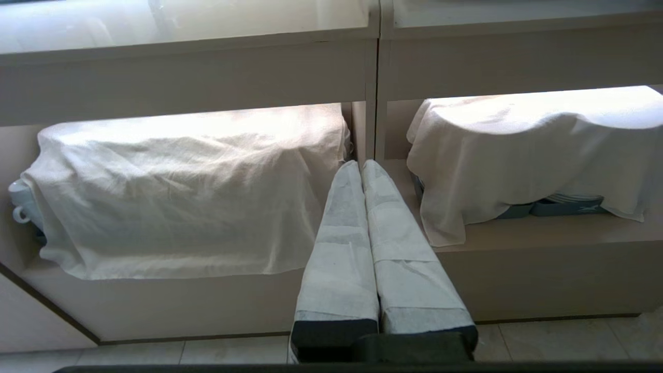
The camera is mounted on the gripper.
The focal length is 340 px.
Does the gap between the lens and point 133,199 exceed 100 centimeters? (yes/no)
no
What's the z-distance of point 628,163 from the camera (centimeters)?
69.9
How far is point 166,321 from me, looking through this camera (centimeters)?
96.8
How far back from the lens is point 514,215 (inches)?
32.4
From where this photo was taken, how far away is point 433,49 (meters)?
0.451
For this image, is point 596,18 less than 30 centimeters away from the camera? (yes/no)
no
